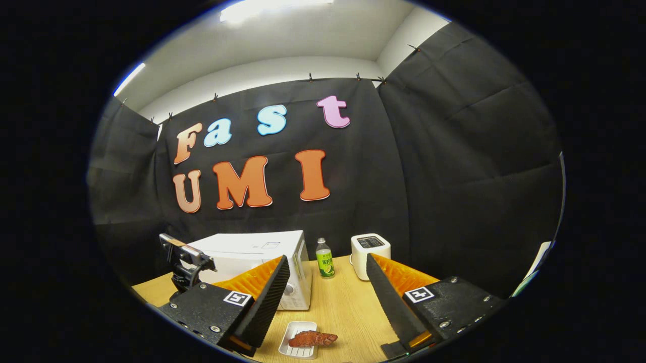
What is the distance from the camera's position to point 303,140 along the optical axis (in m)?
0.93

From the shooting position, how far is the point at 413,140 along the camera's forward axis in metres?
0.88

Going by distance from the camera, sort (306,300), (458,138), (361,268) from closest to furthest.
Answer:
(306,300)
(361,268)
(458,138)

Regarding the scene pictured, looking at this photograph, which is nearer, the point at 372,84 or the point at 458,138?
the point at 458,138

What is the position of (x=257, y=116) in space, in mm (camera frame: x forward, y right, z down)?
(916, -449, -521)

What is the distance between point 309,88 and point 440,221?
1.30 m

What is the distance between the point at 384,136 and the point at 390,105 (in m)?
0.36

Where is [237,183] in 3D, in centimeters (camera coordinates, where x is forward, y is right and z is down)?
(85.1, -51.4, -1.4)

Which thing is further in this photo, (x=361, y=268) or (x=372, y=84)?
(x=372, y=84)

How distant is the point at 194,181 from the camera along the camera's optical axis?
821mm

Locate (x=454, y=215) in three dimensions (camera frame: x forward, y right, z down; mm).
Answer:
(612, 664, 176)

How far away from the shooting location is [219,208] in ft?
2.72

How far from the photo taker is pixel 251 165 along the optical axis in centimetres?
87.0

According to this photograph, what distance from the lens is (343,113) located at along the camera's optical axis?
3.231ft

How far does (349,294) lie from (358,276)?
10.7 cm

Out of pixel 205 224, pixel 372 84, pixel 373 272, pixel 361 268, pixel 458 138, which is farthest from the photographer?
pixel 372 84

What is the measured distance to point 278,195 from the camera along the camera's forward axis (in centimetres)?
87.9

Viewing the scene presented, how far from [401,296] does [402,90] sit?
4.251 feet

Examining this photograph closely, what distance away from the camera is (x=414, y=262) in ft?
2.74

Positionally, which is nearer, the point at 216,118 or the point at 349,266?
the point at 349,266

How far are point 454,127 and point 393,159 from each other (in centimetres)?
46.7

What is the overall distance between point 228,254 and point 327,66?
162.1cm

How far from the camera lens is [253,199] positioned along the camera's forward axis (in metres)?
0.86
